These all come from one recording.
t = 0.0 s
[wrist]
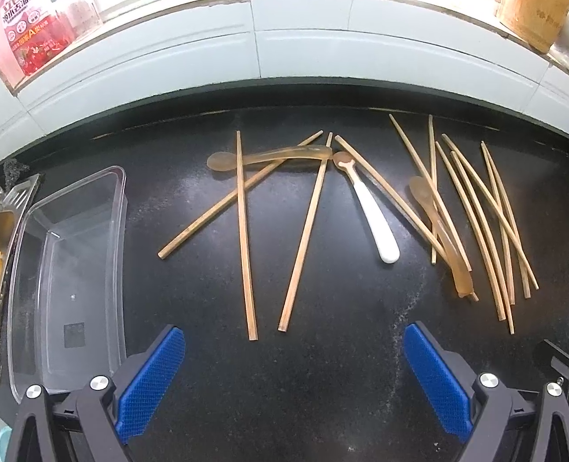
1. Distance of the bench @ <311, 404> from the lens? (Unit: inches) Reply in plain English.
I'd say 7.8 inches.
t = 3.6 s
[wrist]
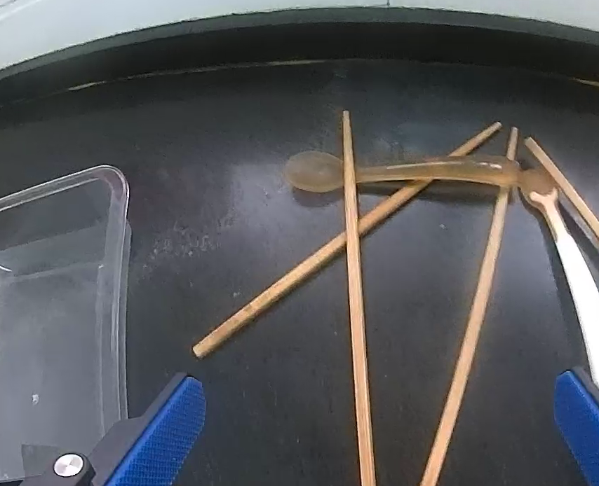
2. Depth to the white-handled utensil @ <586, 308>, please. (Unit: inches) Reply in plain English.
The depth is 7.9 inches.
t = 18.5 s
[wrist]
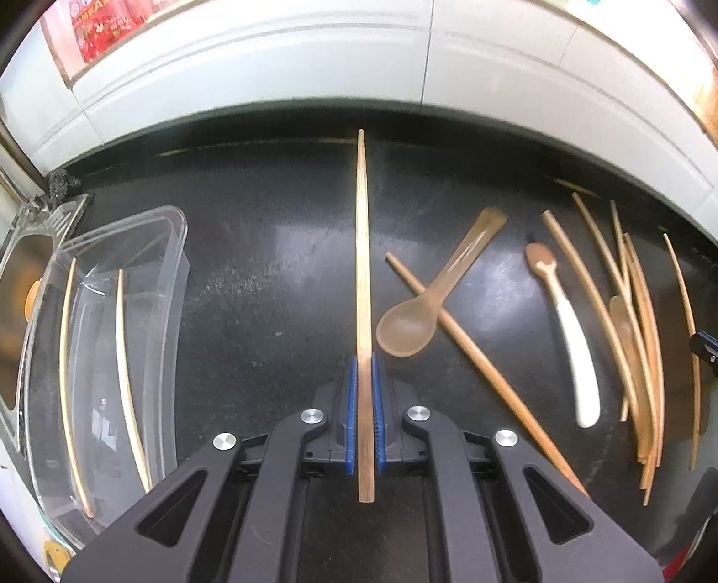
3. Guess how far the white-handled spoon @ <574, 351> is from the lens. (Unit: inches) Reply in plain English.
Approximately 5.9 inches.
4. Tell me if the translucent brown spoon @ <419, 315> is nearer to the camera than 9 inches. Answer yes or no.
Yes
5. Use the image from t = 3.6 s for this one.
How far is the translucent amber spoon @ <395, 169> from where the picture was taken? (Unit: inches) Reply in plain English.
Looks like 10.2 inches.
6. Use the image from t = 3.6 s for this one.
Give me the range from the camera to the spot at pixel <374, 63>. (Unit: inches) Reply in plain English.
That's 12.5 inches.
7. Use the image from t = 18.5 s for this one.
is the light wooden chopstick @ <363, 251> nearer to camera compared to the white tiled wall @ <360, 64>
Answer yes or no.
Yes
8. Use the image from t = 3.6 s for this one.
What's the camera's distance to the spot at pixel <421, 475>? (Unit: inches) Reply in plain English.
It's roughly 7.7 inches from the lens.
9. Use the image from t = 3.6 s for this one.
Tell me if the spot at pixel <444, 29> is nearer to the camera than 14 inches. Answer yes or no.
Yes
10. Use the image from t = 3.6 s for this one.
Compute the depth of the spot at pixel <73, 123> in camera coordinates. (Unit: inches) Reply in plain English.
Roughly 14.2 inches.
